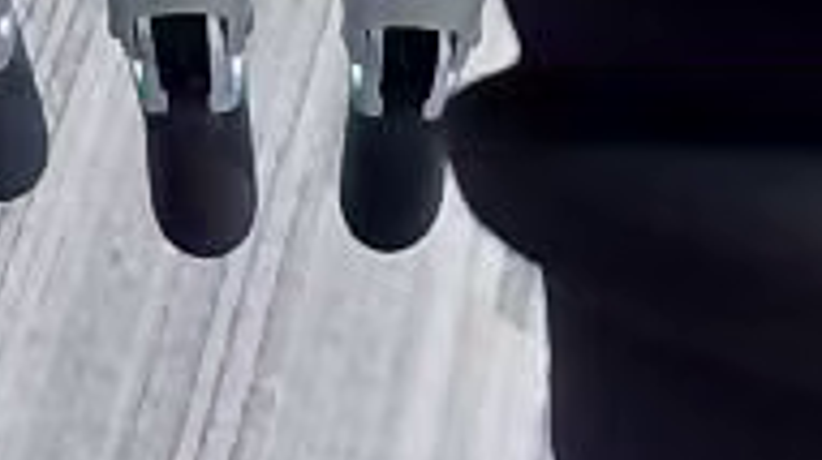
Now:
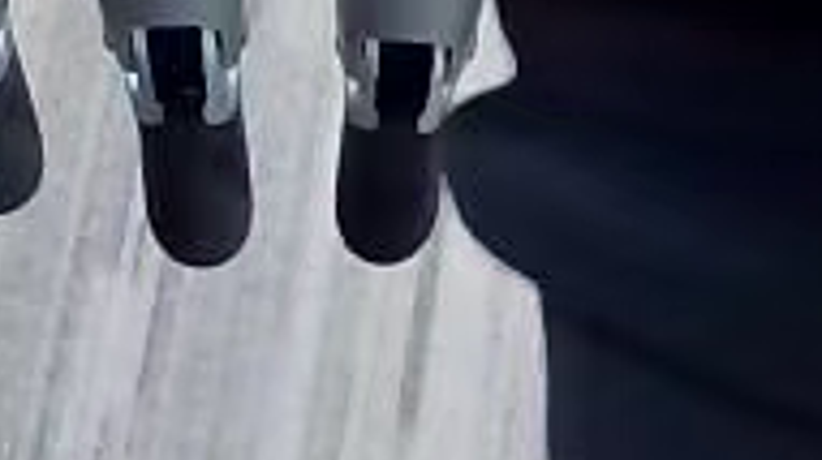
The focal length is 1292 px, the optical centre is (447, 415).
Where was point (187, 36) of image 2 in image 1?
on the gripper
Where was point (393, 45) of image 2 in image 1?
on the gripper
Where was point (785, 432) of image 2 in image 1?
on the gripper
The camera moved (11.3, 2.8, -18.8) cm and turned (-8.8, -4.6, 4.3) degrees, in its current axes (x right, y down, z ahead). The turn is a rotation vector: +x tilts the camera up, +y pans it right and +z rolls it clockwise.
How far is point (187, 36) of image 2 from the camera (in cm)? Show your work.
Match in image 1: it moves with the camera, so can't triangulate
Estimated depth ≈ 15.9 cm
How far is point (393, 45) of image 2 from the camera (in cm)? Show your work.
Match in image 1: it moves with the camera, so can't triangulate
Estimated depth ≈ 14.7 cm
